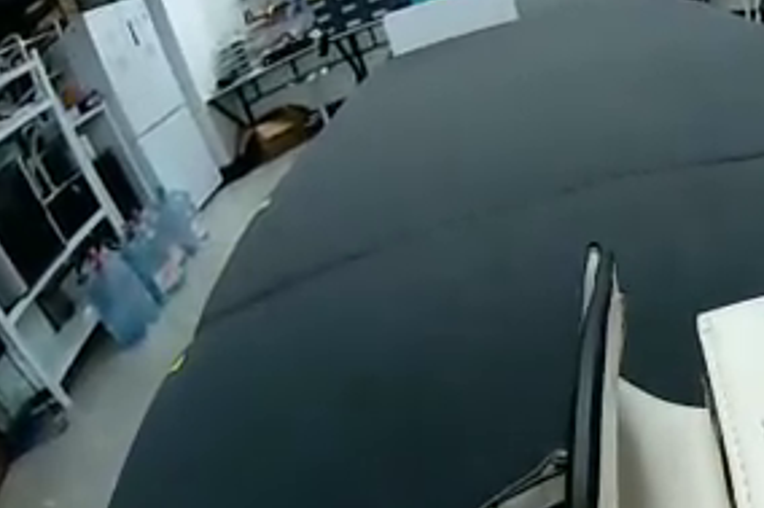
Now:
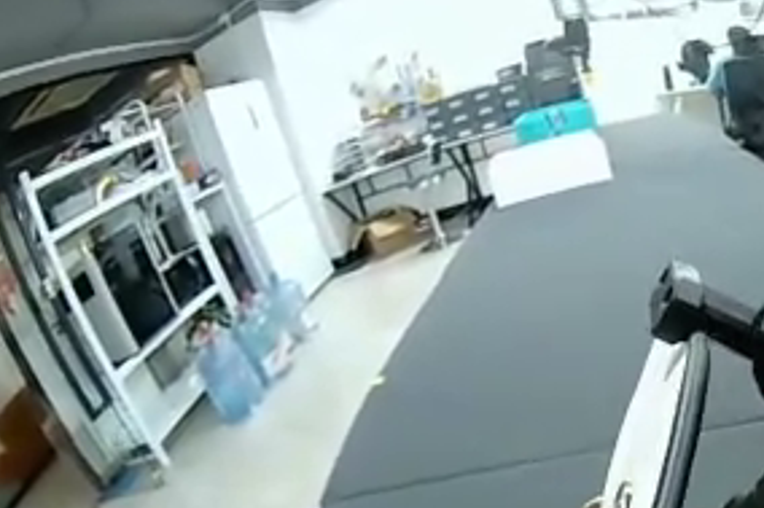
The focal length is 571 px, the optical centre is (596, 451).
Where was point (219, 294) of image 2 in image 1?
[106, 218]
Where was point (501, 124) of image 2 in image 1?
[391, 10]
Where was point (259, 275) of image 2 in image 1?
[145, 191]
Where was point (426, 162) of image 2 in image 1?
[313, 56]
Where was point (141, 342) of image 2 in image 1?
[30, 282]
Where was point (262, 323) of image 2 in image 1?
[150, 238]
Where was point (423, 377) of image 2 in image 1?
[316, 188]
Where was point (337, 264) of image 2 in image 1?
[226, 173]
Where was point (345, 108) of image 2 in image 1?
[228, 13]
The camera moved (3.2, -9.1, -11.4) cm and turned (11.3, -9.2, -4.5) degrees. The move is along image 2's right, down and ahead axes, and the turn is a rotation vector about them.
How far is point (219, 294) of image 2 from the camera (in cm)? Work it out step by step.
In image 1: (106, 218)
Lens distortion: too large to triangulate
Depth ~ 347.2 cm
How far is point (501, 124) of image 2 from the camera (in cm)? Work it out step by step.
In image 1: (391, 10)
Lens distortion: too large to triangulate
Depth ~ 454.9 cm
